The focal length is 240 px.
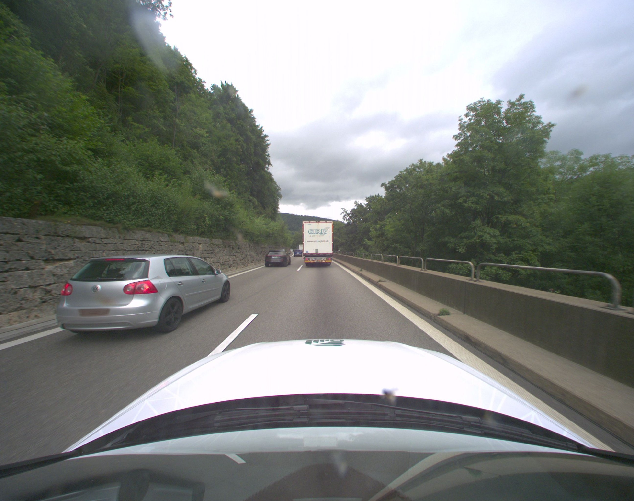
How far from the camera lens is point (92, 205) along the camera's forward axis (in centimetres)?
697

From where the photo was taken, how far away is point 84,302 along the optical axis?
3004 mm

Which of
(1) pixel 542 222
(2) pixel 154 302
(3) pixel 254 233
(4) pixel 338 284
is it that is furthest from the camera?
(3) pixel 254 233

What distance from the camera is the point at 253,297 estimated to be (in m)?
7.86

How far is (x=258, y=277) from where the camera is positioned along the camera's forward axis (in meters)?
13.7

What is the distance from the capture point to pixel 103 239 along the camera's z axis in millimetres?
7343

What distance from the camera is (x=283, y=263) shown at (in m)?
20.2

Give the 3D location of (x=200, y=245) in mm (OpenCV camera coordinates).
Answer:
(-6807, -204, 13352)

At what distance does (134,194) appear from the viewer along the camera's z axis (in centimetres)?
880

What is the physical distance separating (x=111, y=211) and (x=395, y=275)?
1045 centimetres

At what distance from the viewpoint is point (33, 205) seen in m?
5.72

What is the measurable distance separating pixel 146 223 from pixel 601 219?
1958 centimetres

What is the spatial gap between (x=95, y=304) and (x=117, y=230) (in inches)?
244

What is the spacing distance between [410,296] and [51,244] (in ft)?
31.0

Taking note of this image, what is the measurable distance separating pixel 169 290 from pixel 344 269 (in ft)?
45.8

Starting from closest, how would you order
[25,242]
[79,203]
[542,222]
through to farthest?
[25,242] → [79,203] → [542,222]

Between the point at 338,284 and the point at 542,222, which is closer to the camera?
the point at 338,284

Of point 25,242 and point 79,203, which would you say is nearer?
point 25,242

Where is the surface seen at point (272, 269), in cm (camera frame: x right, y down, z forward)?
(-392, 160, 1900)

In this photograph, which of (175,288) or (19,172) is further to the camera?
(19,172)

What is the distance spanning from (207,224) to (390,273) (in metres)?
11.0

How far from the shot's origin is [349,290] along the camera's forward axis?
8.90 metres

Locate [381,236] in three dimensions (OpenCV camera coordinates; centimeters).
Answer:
(832, -167, 3289)
